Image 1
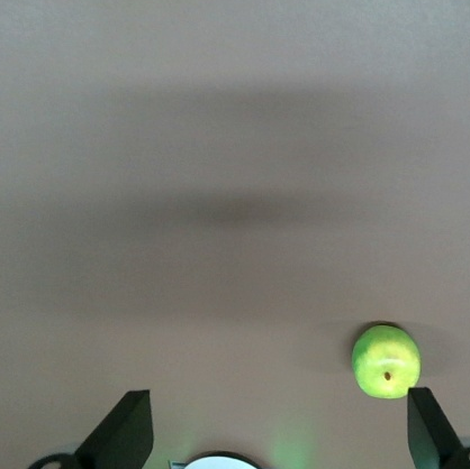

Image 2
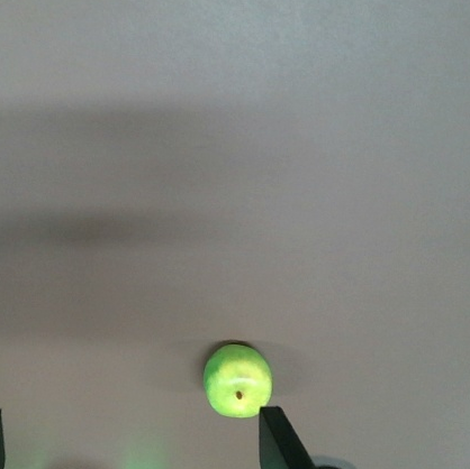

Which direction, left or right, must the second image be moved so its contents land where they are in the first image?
right

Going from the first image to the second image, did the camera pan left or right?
right

